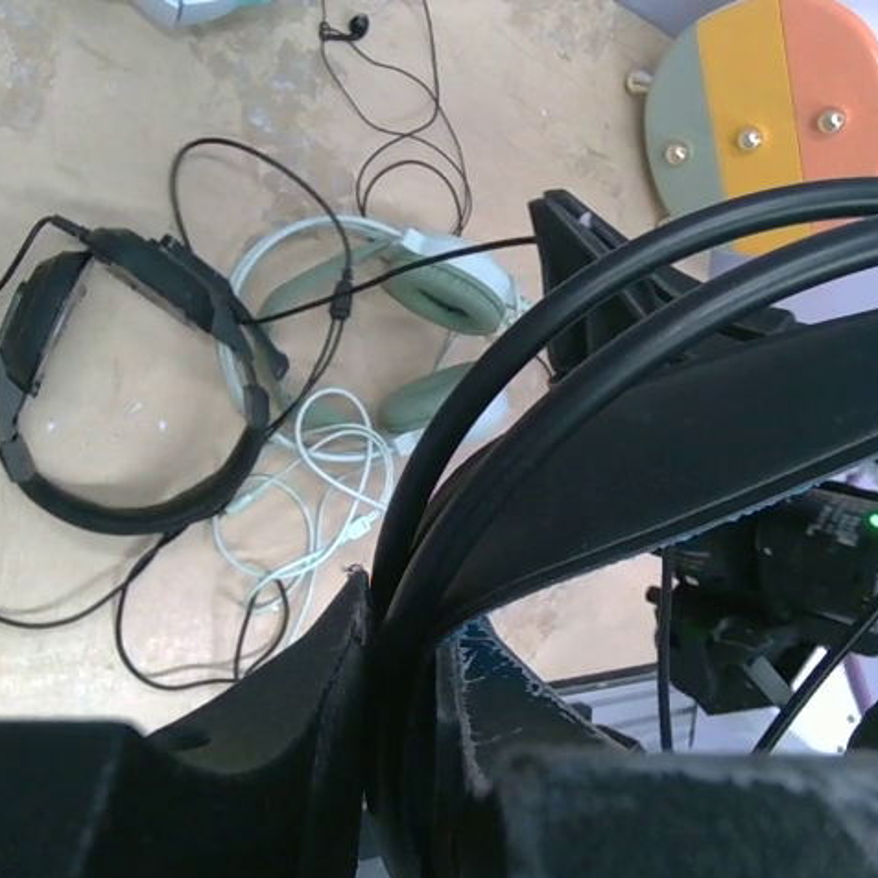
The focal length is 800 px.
Question: I'm about to grab the black headphones at 157,266. How wide is it? A rough figure will do. Tell me briefly.
Answer: Just about 7 inches.

Question: Find the depth of the black headphones at 157,266. A rough figure will do. Tell me briefly.
Answer: 19 inches.

Question: For this image, determine the depth of the teal cat-eared headset. A rough figure will do. Answer in a sentence.
Answer: It's about 24 inches away.

